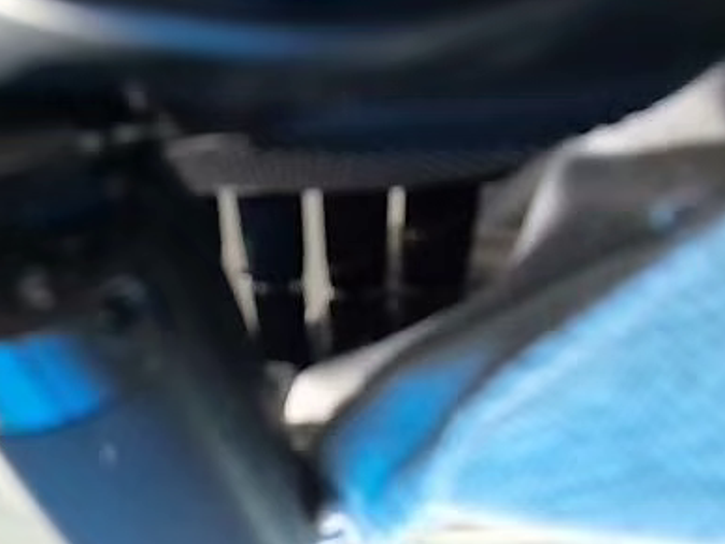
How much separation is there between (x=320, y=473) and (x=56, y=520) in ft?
0.123

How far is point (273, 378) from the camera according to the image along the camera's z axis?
0.254 ft

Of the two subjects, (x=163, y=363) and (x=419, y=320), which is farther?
(x=419, y=320)

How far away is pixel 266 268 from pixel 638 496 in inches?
3.30

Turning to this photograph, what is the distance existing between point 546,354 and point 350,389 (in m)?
0.036

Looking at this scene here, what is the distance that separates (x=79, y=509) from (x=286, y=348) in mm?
75

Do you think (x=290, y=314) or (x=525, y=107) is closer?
(x=525, y=107)

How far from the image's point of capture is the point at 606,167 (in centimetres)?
7.4

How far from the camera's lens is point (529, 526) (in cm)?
8.6

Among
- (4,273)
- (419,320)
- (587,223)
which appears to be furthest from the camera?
(419,320)

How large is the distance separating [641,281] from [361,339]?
6.3 cm

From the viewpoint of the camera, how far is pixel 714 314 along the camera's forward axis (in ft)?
0.225

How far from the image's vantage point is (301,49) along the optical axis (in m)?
0.054

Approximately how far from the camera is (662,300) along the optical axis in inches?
2.67

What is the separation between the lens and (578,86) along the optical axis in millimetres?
58

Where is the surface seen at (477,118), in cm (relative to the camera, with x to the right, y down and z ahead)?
(1.2, -1.5, 6.0)

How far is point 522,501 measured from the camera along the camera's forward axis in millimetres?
82

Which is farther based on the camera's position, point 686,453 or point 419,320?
point 419,320

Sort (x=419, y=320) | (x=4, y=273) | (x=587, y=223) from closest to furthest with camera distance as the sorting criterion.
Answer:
(x=4, y=273) < (x=587, y=223) < (x=419, y=320)

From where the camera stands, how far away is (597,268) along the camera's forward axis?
0.070 meters

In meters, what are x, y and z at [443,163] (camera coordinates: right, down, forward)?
(0.009, -0.012, 0.065)

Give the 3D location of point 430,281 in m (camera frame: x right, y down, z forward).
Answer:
(0.014, 0.002, 0.114)

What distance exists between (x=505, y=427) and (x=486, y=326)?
14 mm
